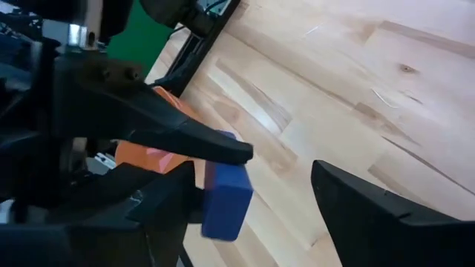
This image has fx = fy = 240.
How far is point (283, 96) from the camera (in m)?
0.396
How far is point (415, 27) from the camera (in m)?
0.299
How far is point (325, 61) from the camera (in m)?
0.364
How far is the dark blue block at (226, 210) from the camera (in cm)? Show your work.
True size: about 3.0 cm
Edge pixels: (225, 240), (230, 165)
Size in pixels = sqrt((230 - 225)^2 + (240 - 165)^2) = 75 px
Distance = focal length * true size / size in pixels = 240 * 3.0 / 75 = 9.6 cm
